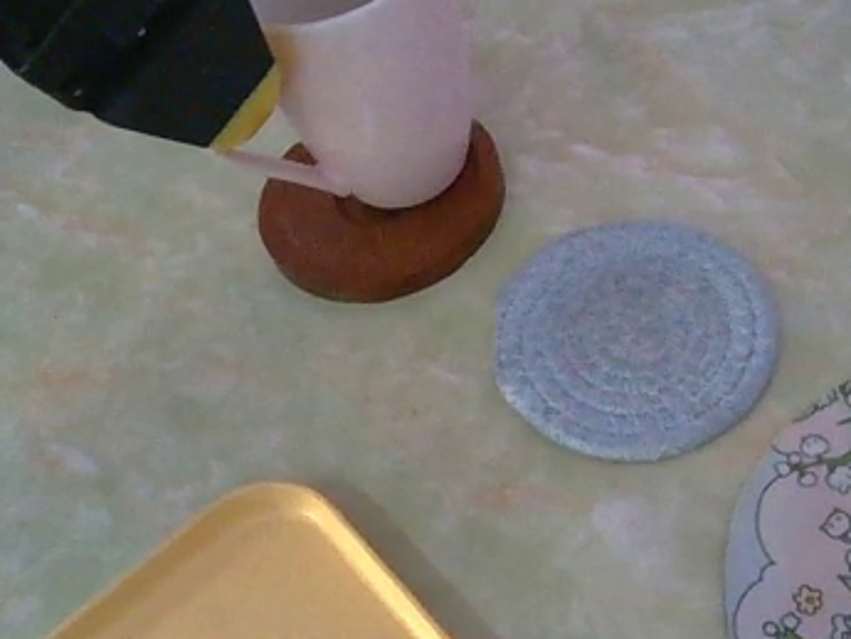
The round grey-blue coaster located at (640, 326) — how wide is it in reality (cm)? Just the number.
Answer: 10.4
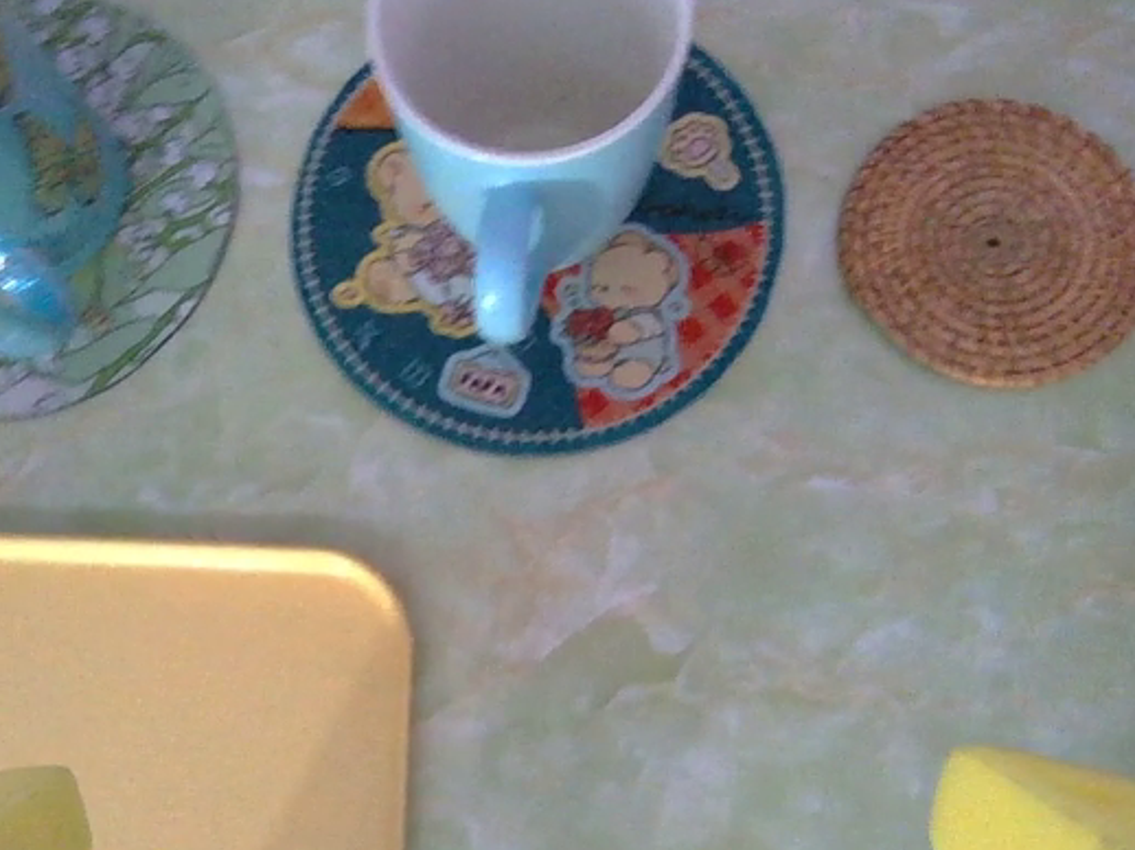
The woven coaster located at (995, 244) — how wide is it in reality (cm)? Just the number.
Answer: 10.6
